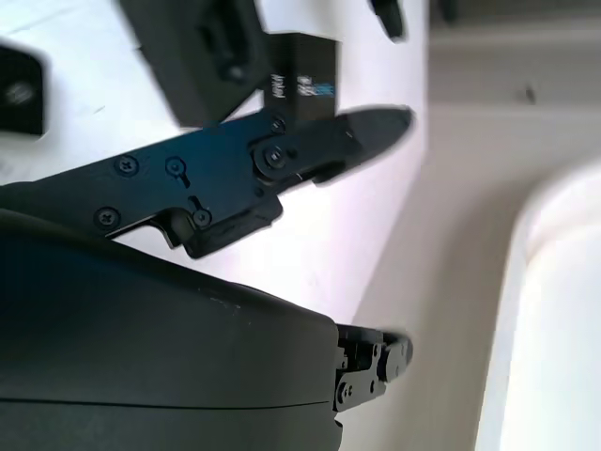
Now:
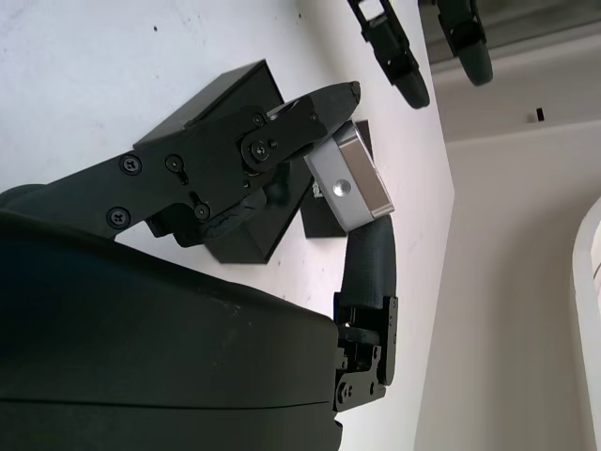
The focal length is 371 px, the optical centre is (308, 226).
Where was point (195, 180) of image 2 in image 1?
on the gripper
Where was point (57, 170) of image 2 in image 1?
out of view
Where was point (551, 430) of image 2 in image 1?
[439, 349]
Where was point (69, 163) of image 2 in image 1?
out of view
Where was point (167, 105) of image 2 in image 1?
out of view
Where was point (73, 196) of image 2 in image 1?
on the gripper
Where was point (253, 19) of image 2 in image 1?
out of view
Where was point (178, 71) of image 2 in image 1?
out of view
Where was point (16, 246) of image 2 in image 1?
on the gripper
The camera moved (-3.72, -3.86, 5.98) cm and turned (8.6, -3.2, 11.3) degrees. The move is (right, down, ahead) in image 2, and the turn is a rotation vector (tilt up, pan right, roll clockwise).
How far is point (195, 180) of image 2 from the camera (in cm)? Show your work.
Same point in image 1: it moves with the camera, so can't triangulate
Depth: about 8.0 cm
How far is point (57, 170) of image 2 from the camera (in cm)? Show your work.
Same point in image 1: out of view, so can't triangulate
Depth: about 14.4 cm
